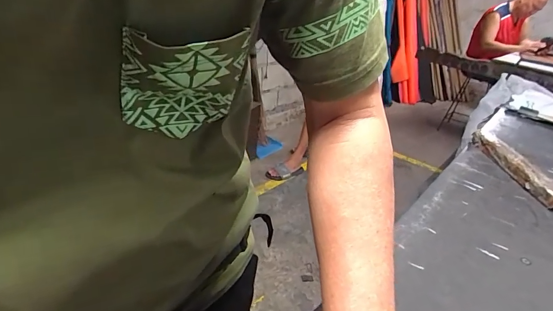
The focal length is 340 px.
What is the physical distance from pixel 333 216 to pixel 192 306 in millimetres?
242

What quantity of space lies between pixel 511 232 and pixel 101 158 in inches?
21.27

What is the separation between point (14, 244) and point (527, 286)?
0.517m

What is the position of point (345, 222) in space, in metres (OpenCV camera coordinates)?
(0.056, 0.054, 0.276)

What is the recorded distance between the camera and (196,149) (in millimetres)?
302

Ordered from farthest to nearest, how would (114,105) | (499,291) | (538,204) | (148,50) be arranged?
(538,204)
(499,291)
(114,105)
(148,50)

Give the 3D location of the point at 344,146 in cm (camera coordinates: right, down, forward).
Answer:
(6.0, -0.8, 29.8)

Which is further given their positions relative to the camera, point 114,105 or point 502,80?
point 502,80

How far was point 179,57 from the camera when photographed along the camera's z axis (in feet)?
0.716

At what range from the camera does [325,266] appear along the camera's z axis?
0.276m

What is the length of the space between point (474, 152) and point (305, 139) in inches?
64.67

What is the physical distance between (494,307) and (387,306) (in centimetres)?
20.8

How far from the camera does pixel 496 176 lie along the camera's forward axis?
25.69 inches

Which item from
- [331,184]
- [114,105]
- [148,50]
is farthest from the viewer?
[331,184]

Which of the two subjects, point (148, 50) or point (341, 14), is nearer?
point (148, 50)

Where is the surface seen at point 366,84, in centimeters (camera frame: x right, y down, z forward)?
(7.8, -6.1, 29.0)

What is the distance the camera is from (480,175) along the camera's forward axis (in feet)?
2.172

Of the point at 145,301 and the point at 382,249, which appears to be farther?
the point at 145,301

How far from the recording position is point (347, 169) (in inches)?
11.43

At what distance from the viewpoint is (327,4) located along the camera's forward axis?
248 millimetres

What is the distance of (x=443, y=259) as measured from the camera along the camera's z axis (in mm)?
432

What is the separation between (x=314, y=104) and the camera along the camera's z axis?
1.027ft

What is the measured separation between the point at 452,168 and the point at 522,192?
0.126 metres
